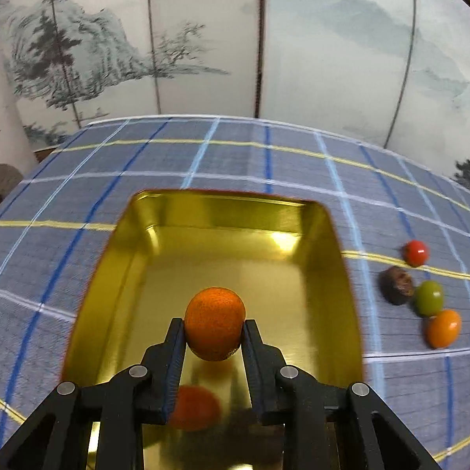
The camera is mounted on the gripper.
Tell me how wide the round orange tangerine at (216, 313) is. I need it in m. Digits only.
0.028

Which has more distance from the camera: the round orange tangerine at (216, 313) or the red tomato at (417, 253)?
red tomato

